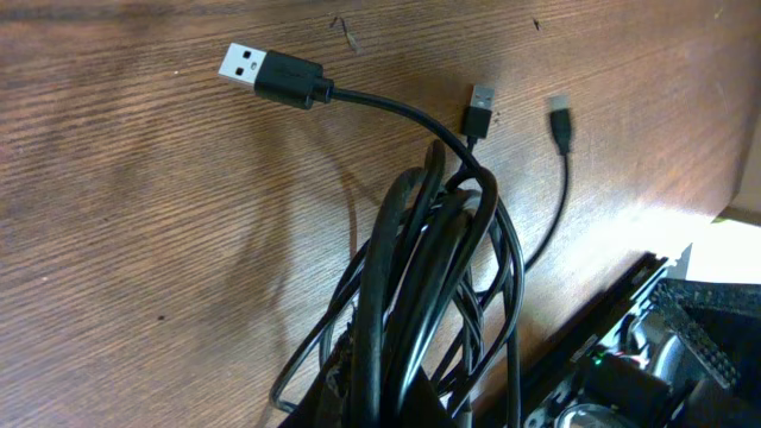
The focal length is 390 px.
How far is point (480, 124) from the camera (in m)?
0.22
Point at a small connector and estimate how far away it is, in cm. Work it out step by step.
Location: (283, 77)
Endpoints: (270, 98), (283, 54)
Apparent span = sqrt((283 - 270)**2 + (98 - 54)**2) = 46 px
True span ~ 1.4 cm
Distance = focal length * true span / apparent span = 390 * 1.4 / 46 = 11.9 cm
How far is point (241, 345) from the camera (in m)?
0.18
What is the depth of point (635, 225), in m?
0.42
